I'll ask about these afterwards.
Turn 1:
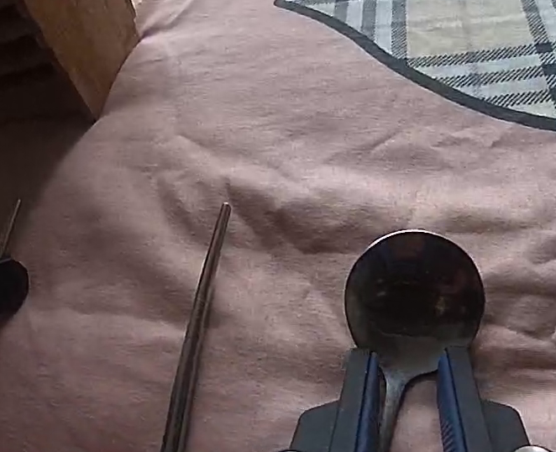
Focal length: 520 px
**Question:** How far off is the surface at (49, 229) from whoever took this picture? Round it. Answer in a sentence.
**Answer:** The depth is 7 inches.

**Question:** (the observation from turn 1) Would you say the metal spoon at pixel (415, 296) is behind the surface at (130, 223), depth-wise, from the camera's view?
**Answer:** No

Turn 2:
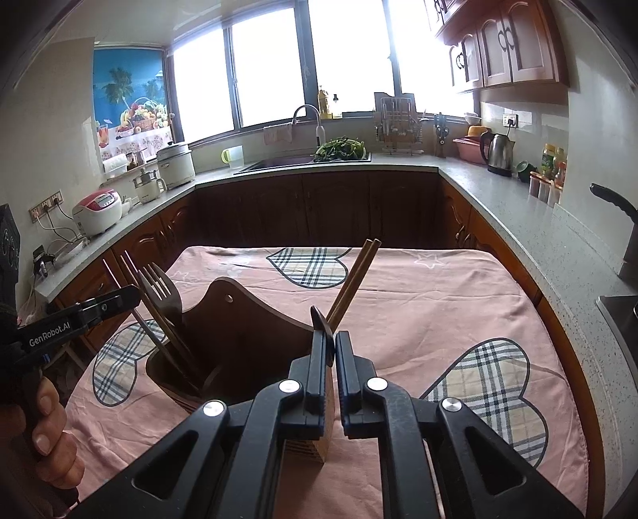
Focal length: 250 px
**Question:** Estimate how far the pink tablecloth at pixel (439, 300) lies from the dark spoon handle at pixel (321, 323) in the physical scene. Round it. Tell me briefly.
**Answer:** Best guess: 13 inches.

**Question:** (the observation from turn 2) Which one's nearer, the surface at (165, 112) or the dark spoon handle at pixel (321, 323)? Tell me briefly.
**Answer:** The dark spoon handle at pixel (321, 323), it seems.

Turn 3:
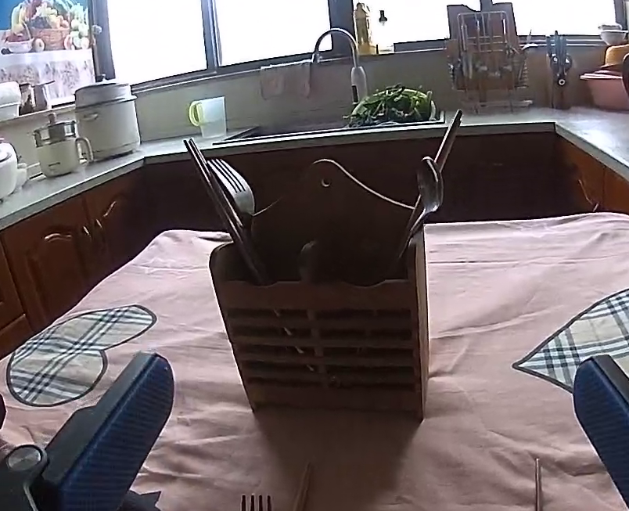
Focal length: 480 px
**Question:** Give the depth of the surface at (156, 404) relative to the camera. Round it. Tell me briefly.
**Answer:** Depth: 4 inches.

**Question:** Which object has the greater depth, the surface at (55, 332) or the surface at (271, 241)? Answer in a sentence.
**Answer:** The surface at (55, 332) is the more distant one.

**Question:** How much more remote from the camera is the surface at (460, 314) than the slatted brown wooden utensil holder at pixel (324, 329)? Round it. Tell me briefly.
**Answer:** 5 inches.

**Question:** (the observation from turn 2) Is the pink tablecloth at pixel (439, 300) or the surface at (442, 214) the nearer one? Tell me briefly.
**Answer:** Looks like the pink tablecloth at pixel (439, 300).

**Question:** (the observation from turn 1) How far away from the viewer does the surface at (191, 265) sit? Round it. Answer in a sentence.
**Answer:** I'd say 6 inches.

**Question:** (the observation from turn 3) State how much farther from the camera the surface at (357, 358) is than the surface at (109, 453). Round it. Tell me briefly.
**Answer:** 10 inches farther.

